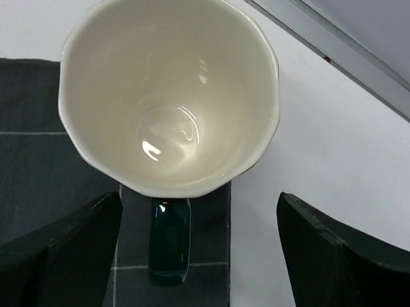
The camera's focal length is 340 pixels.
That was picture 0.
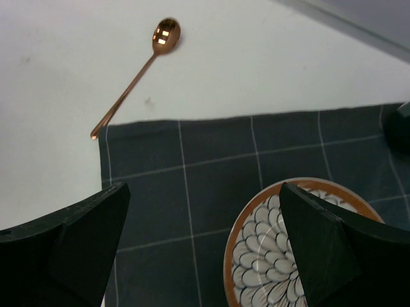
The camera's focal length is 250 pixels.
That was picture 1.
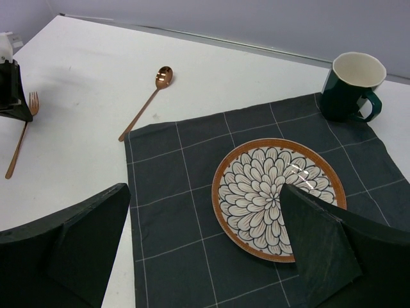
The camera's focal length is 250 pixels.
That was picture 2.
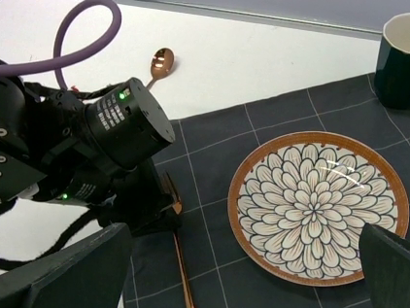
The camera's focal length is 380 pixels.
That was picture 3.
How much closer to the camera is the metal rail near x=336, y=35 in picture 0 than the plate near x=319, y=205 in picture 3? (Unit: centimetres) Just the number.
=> 18.3
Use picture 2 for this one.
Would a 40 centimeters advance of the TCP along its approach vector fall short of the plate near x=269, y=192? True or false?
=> False.
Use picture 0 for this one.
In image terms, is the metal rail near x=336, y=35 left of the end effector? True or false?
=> False.
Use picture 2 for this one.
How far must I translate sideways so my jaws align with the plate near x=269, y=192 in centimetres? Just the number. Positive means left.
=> -11.0
